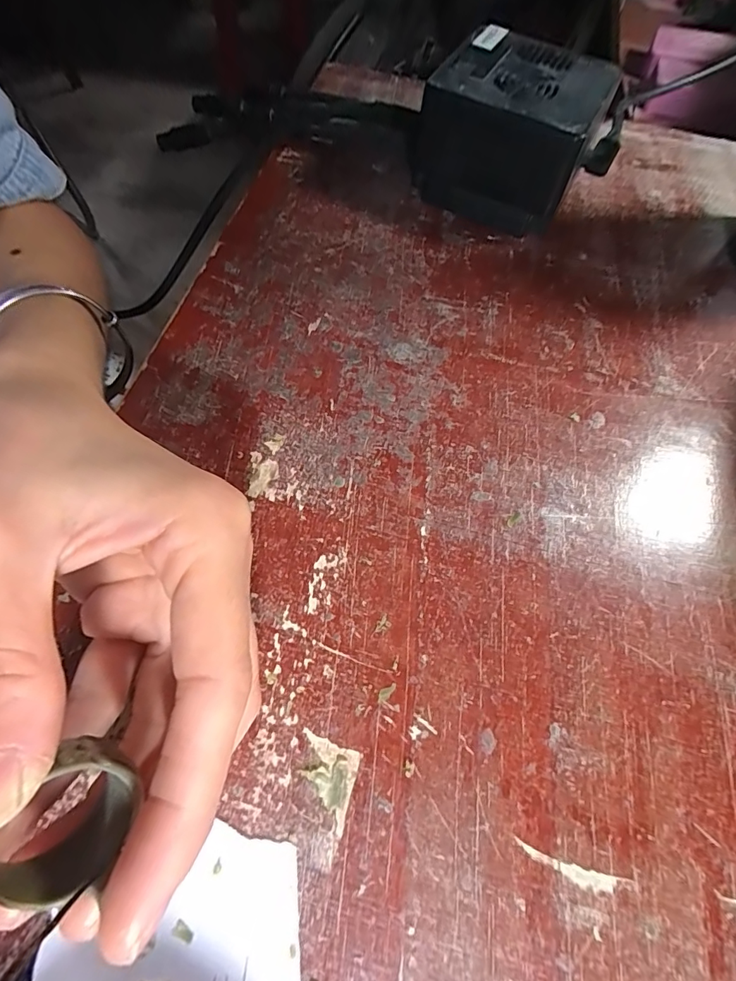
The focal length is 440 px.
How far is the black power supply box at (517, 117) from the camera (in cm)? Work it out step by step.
Opposite edges: (541, 40), (470, 218)
True size ≈ 9.9 cm
Size in pixels = √((541 − 470)² + (218 − 40)²) = 192 px
Depth = focal length × true size / size in pixels = 440 × 9.9 / 192 = 22.7 cm
